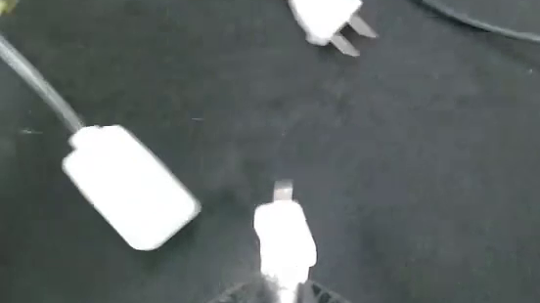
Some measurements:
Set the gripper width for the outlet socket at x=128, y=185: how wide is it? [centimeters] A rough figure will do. 3cm
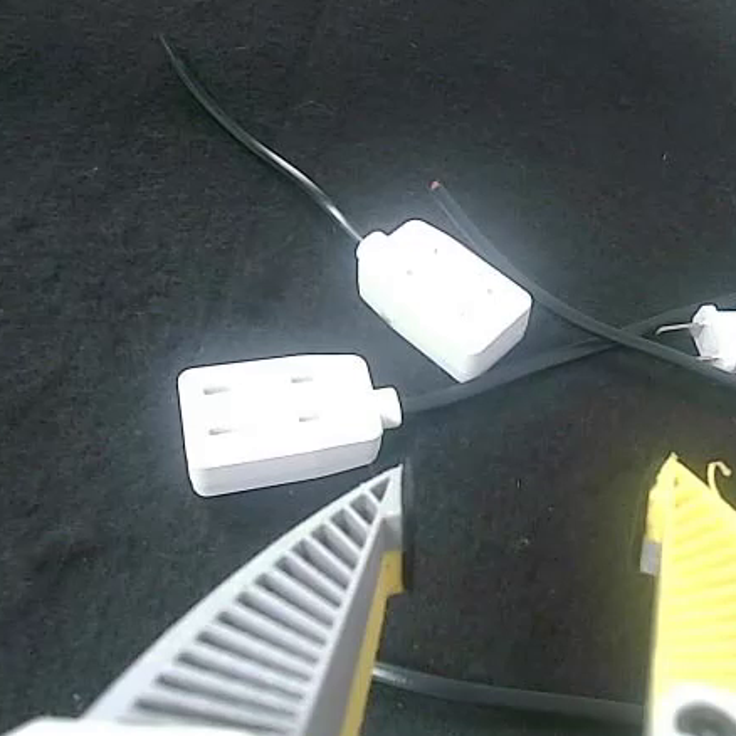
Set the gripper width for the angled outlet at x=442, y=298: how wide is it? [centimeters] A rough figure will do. 3cm
